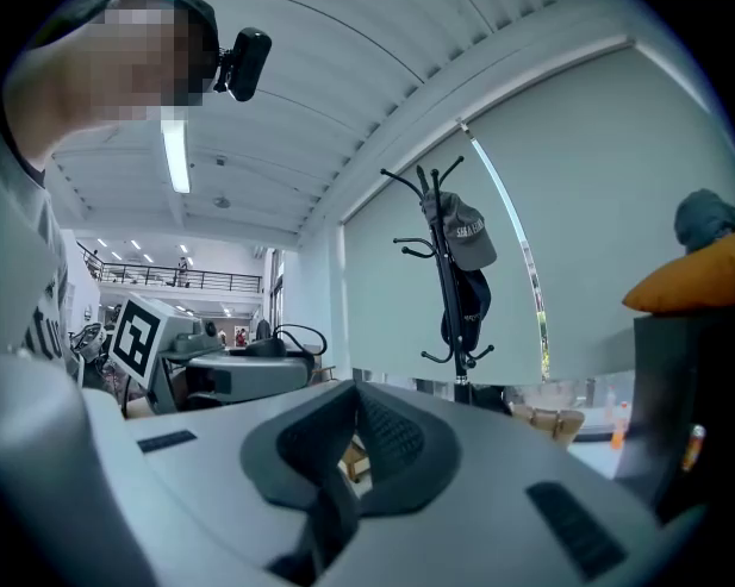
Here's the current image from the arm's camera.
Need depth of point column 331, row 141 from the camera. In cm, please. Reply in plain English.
Point column 331, row 141 lies at roughly 146.7 centimeters from the camera.
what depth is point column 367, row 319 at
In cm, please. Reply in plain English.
Point column 367, row 319 is at a depth of 178.8 centimeters.
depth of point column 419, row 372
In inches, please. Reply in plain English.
Point column 419, row 372 has a depth from the camera of 49.7 inches.
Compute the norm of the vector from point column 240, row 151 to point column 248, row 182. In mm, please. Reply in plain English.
Point column 240, row 151 and point column 248, row 182 sit about 464 millimeters from each other.
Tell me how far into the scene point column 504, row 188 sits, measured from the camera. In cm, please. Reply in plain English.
The z-distance from the camera to point column 504, row 188 is 86.1 centimeters.
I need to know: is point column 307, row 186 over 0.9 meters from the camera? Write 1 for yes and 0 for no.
1
